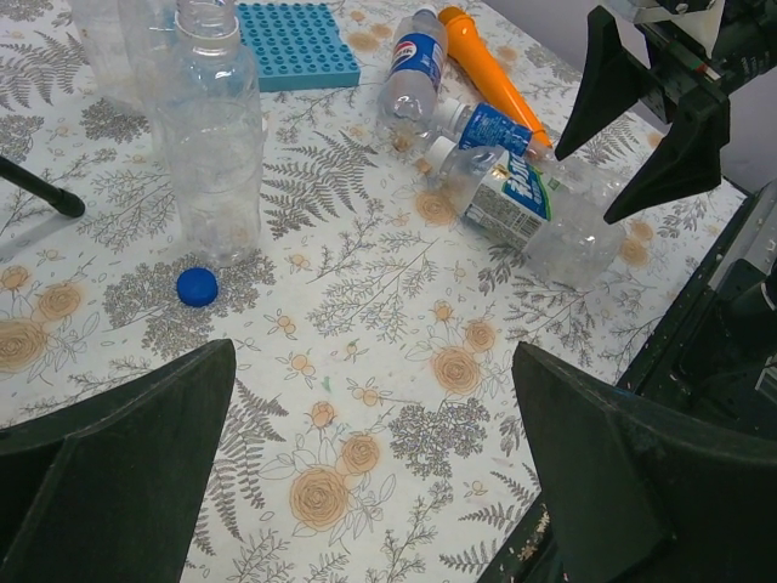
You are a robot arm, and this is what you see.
<question>Please estimate how far the blue cap near (197, 286) lies ahead of the gripper tips along its pointing axis.</question>
<answer>158 mm in the pointing direction.</answer>
<question>For the next grasp on the blue cap near (197, 286), shift left or shift right?</question>
<answer>Should be left.</answer>
